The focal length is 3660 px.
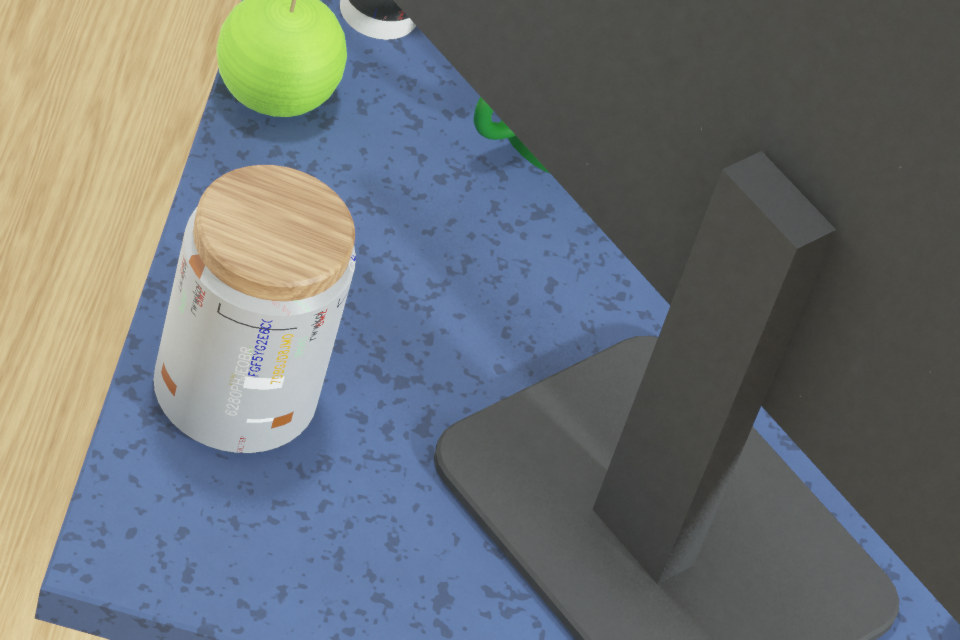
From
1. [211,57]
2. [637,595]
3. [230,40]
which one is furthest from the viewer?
[211,57]

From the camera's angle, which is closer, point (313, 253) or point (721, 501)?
point (313, 253)

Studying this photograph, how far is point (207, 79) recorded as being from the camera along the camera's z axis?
314.8 cm

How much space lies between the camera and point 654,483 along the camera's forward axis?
1.861m

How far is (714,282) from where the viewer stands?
1754mm

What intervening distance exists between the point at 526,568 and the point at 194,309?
219 mm

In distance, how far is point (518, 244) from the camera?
6.688 ft

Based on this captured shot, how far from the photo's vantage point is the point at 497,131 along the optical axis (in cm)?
205.4

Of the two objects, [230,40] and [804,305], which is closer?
[804,305]

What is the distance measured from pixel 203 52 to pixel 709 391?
1445 millimetres

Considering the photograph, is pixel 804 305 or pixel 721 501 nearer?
pixel 804 305

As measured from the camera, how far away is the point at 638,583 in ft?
6.209

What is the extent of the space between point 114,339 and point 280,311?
1.149m

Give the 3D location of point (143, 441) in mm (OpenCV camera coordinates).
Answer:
(-174, 63, 1898)

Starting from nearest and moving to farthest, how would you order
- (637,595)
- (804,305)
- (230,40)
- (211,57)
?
(804,305)
(637,595)
(230,40)
(211,57)

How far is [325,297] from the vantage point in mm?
1824

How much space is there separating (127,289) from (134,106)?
0.203 m

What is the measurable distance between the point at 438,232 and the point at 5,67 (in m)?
1.154

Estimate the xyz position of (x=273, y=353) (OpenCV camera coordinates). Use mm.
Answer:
(-104, 17, 1837)

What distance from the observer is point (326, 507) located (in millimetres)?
1895

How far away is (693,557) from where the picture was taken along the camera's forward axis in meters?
1.899

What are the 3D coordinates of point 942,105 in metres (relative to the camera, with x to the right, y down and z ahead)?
(0.204, -0.094, 1.613)

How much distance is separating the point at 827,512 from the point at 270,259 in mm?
346
